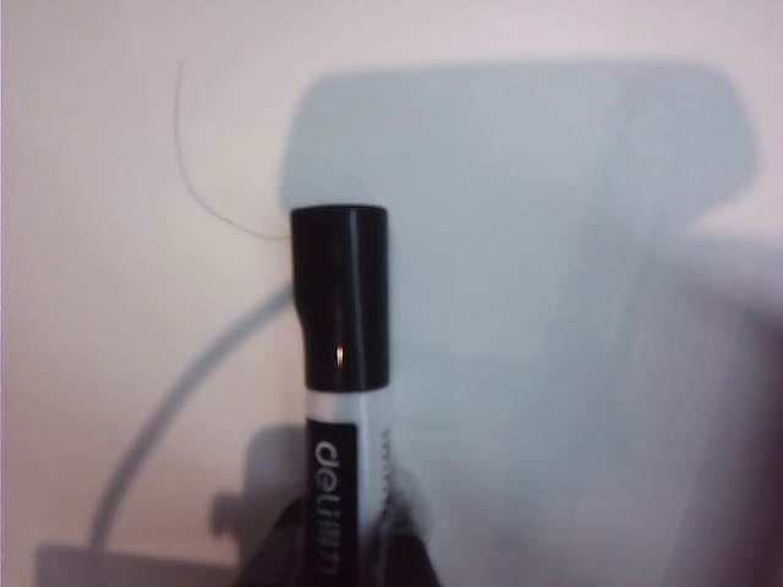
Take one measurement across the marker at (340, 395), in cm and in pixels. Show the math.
True size ≈ 1.3 cm
Opposite edges: (307, 396), (387, 395)
Size in the image = sqrt((387 - 307)^2 + (396 - 395)^2) = 80 px
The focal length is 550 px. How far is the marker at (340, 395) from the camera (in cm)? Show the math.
Distance from the camera = focal length * true size / size in the image = 550 * 1.3 / 80 = 8.9 cm
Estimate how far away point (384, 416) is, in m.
0.10
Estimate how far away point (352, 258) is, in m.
0.09
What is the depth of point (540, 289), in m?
0.10
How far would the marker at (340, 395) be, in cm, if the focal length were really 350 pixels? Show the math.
Distance from the camera = focal length * true size / size in the image = 350 * 1.3 / 80 = 5.7 cm
